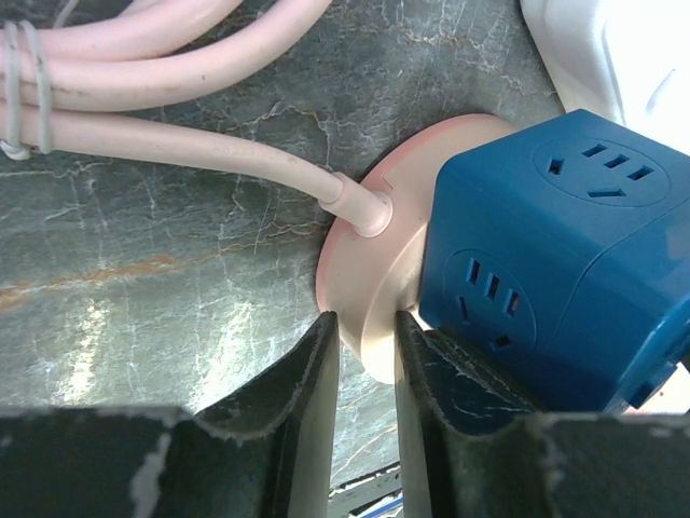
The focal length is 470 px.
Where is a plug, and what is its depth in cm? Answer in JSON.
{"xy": [598, 240], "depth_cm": 9.2}
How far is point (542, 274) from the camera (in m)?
0.098
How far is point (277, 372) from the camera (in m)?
0.094
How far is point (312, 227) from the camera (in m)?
0.143
